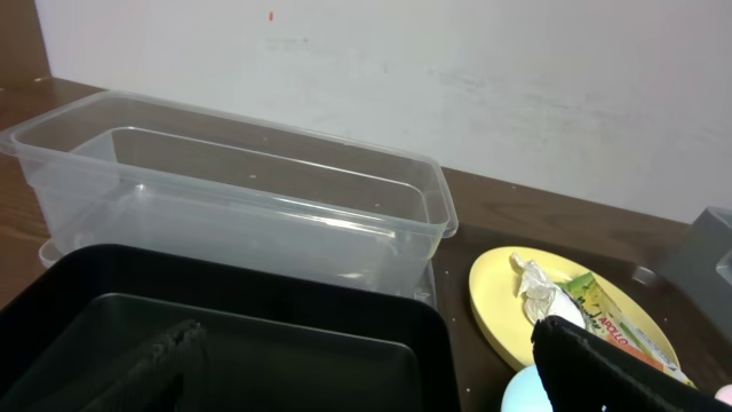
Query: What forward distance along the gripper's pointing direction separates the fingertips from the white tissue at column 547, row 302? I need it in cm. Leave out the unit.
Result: 19
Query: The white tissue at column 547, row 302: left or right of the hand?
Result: right
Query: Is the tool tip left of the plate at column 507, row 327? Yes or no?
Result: Yes.
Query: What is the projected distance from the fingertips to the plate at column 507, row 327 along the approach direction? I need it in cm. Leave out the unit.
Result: 18
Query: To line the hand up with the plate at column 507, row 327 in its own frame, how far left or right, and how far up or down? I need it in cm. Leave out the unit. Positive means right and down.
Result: 12, 17
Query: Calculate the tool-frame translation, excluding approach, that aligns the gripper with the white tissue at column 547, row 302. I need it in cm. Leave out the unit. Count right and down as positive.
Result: 16, 15
